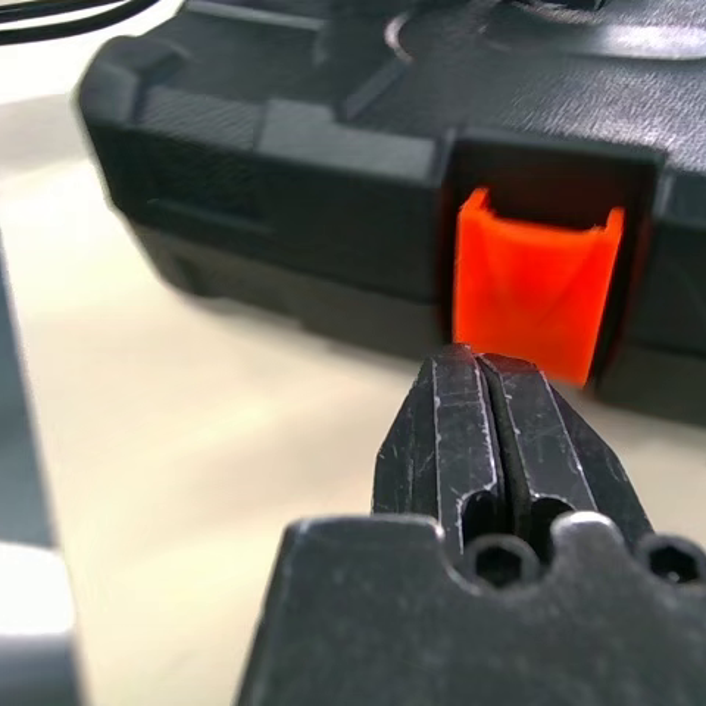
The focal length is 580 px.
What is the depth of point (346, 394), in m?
0.148
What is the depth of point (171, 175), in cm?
12.9
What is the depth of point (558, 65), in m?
0.127
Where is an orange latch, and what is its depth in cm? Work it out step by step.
Position in the image: (537, 289)
Endpoints: (453, 267), (607, 299)
Apparent span = √((607 − 453)² + (299 − 267)²) = 157 px
True span ≈ 2.9 cm
Distance = focal length × true span ÷ apparent span = 580 × 2.9 ÷ 157 = 10.7 cm
